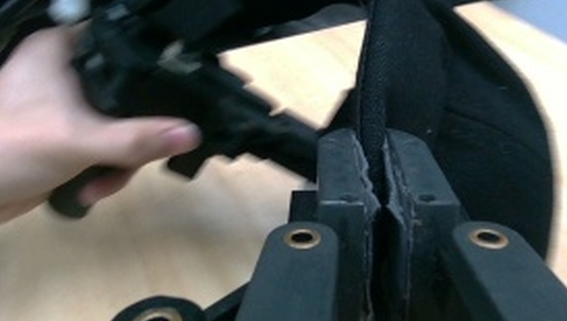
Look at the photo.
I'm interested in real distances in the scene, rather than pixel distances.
| Euclidean pixel (207, 102)–pixel (210, 69) | 0.023 m |
| depth to pixel (272, 224) | 0.289 m |
| far object pixel (325, 274) vs pixel (141, 249) | pixel (141, 249) |
| more distant of pixel (48, 85) / pixel (108, 278) | pixel (108, 278) |
| pixel (210, 69) depth from viewpoint | 0.234 m |
